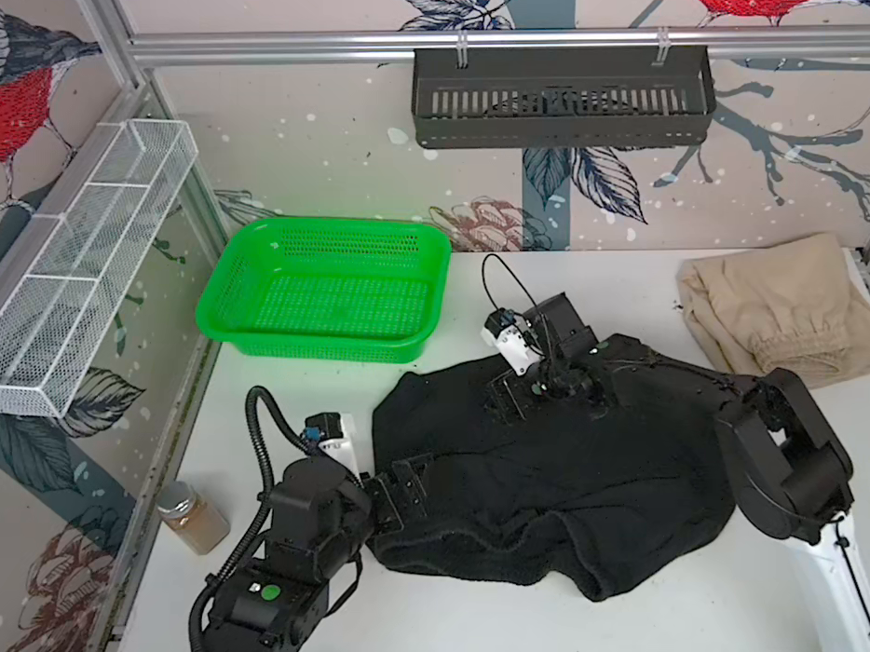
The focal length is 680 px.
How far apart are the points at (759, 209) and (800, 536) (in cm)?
74.5
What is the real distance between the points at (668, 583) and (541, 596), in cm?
16.2
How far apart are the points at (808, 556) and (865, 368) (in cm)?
55.9
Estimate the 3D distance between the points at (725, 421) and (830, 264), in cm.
69.0
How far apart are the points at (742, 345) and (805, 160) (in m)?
0.33
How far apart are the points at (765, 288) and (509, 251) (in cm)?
45.3
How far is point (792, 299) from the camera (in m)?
1.13
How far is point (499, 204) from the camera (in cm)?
119.3
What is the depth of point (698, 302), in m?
1.13
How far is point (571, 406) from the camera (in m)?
0.91
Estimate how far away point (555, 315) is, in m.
0.83
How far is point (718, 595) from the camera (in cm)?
85.2
